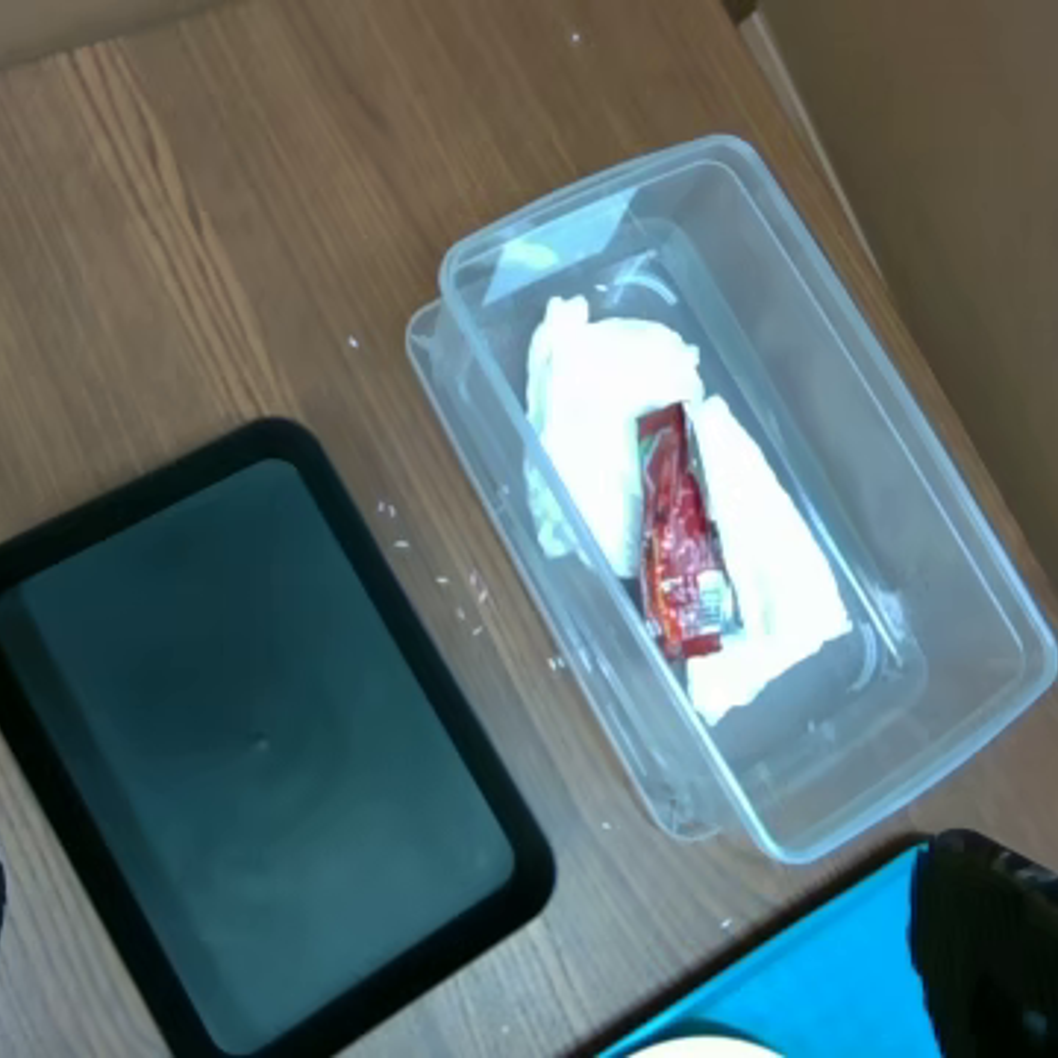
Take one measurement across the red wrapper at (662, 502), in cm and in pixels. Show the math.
Real size ~ 12.8 cm
Edge pixels: (641, 419), (702, 652)
Size in pixels = sqrt((702 - 641)**2 + (652 - 419)**2) = 241 px
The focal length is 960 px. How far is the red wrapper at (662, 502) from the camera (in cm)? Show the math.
Depth = focal length * real size / size in pixels = 960 * 12.8 / 241 = 51.0 cm
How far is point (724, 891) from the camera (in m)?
0.504
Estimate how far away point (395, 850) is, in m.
0.469
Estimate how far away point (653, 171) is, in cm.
47.2
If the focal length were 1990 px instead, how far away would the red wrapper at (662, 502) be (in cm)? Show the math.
Depth = focal length * real size / size in pixels = 1990 * 12.8 / 241 = 105.7 cm
